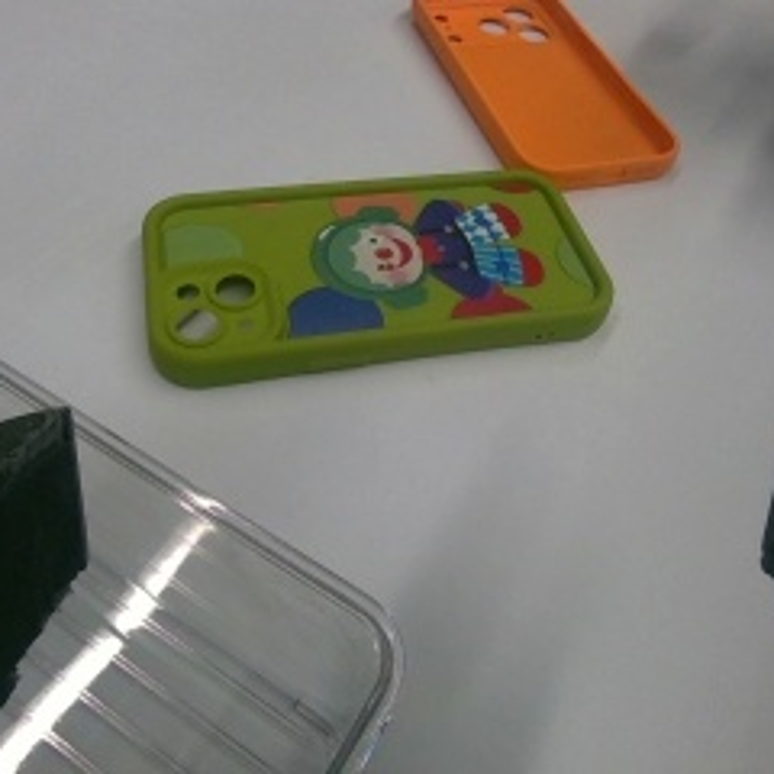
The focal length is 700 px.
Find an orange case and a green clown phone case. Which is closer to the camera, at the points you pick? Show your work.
Orange case: pixel (572, 127), depth ~ 30.6 cm
Green clown phone case: pixel (333, 275), depth ~ 22.6 cm
Comparison: 22.6 < 30.6
Closer to the camera: green clown phone case
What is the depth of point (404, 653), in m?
0.167
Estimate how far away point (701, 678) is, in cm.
16.9
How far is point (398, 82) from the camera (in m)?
0.320
